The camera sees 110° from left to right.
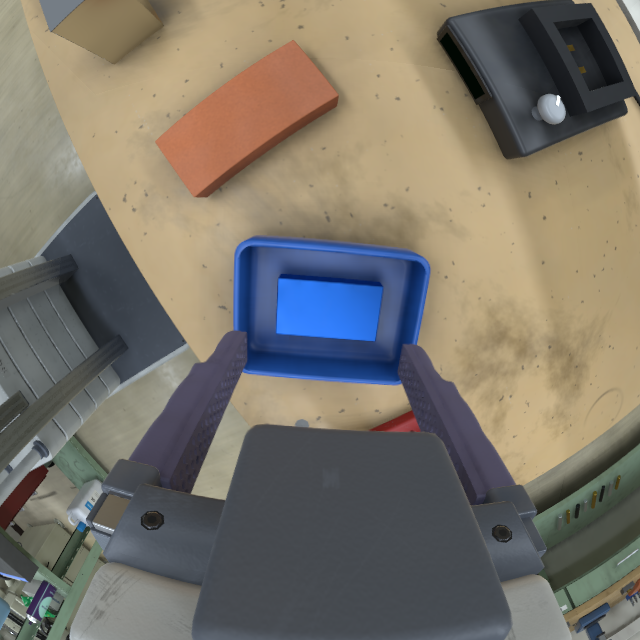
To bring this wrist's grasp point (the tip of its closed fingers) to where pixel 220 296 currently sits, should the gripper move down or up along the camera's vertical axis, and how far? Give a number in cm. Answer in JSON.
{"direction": "up", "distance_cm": 3.4}

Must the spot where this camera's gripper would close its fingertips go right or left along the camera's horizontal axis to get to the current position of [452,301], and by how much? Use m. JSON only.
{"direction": "right", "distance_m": 0.098}

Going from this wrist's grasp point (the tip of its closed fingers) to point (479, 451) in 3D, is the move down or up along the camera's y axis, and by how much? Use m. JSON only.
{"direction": "down", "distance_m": 0.023}

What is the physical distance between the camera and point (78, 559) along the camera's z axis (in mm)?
1637

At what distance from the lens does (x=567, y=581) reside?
3.800 feet

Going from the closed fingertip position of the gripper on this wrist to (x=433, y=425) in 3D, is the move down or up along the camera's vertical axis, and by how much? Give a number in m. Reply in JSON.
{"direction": "down", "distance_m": 0.021}

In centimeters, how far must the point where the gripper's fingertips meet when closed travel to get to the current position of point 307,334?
6.1

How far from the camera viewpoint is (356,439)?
0.05 m

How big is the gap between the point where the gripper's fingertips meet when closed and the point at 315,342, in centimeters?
7.7

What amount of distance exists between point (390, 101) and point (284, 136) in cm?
7.7

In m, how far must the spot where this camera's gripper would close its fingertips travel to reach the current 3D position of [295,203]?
0.11

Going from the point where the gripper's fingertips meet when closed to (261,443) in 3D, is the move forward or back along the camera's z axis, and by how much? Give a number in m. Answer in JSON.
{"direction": "back", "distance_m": 0.124}

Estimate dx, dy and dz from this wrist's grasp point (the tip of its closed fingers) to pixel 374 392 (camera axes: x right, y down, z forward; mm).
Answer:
(42, 42, 96)

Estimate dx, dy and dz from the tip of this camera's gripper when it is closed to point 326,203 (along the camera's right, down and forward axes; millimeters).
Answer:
(2, -95, 47)

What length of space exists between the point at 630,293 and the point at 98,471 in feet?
6.53

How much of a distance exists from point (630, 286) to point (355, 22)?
1.117ft

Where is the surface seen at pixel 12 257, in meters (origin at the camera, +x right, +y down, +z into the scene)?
(-1.378, -0.280, 1.023)

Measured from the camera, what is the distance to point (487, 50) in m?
0.15

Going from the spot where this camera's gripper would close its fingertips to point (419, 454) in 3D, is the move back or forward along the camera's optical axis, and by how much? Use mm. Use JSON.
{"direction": "back", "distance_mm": 124}

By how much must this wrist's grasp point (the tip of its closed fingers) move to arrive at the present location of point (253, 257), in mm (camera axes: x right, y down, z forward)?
(-48, -60, 55)
